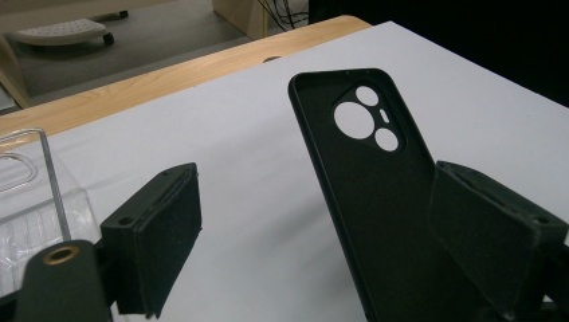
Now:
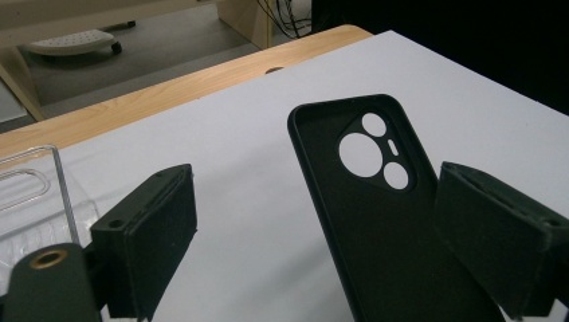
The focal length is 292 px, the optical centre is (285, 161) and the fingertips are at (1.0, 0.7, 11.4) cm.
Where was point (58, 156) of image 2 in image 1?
[45, 139]
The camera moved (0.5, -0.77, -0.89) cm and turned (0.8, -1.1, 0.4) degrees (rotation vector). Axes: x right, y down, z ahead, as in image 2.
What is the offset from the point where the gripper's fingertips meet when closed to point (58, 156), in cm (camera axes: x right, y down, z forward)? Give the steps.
Same point in image 1: (45, 139)
Lens distortion: small
Corrected for the turn = (45, 139) rotated by (-0.8, 1.1, -0.4) degrees = (54, 145)
Shift in y = 145 - 156 = -11 px
Pixels from centre = 145 - 161 = -16 px
Depth = (focal length * move down - pixels from centre * move ahead) / shift = (292 * (-0.77) - (-16) * (-0.89)) / (-11) = (-224.84 - 14.24) / (-11) = -239.08 / (-11) = 21.7 cm
Right of the camera ≈ -17.1 cm
Down from the camera ≈ -0.4 cm
From the fingertips = (right, down, depth) - fingertips = (-17.1, -0.4, 21.7) - (1.0, 0.7, 11.4) = (-18.1, -1.1, 10.3) cm
Is that point where the fingertips would close? no
